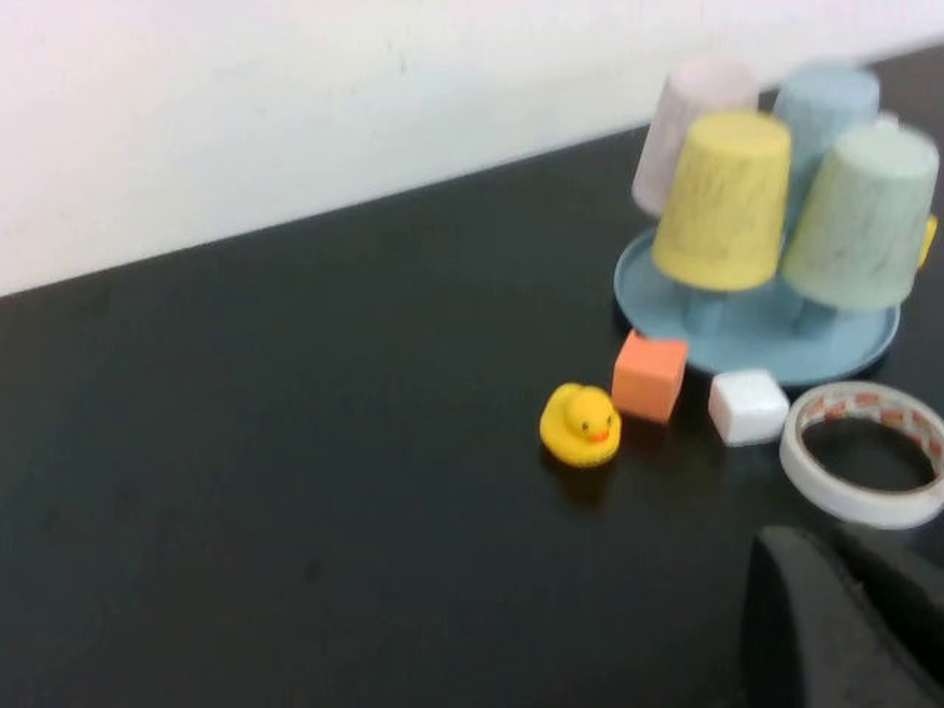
Operator: To grasp the yellow duck near x=581, y=424, what opening width is needed (centimeters)? Just the number.
Robot: 4.6
